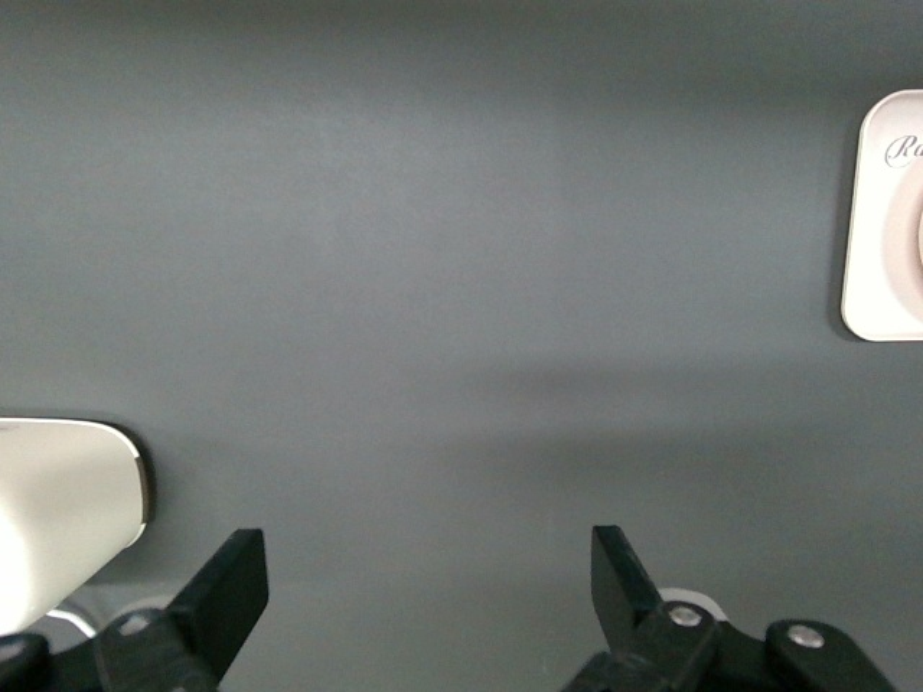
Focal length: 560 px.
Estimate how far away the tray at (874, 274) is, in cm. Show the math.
True size ≈ 21.5 cm
Opposite edges: (881, 100), (881, 340)
Apparent size = 340 - 100 = 240 px
Depth = focal length * true size / apparent size = 560 * 21.5 / 240 = 50.2 cm
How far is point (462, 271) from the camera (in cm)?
51.7
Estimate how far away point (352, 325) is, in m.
0.526
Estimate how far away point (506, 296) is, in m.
0.520
